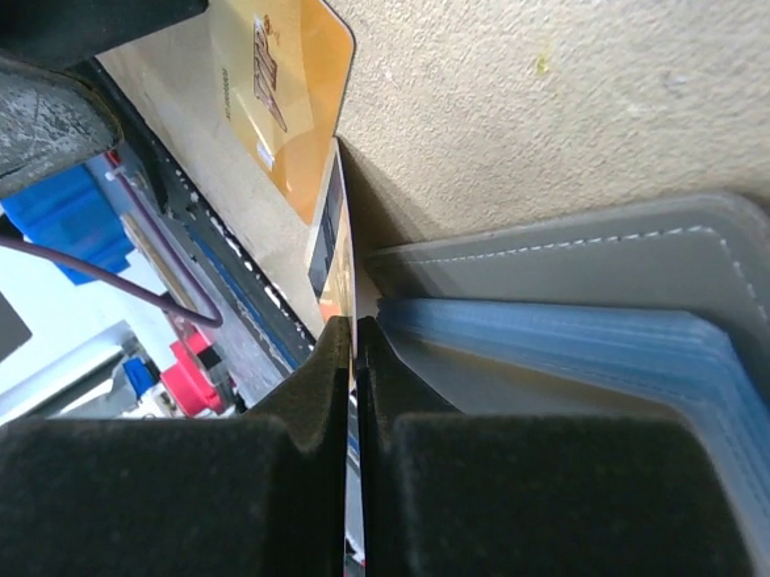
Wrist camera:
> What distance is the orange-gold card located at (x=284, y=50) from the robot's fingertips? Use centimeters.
7.5
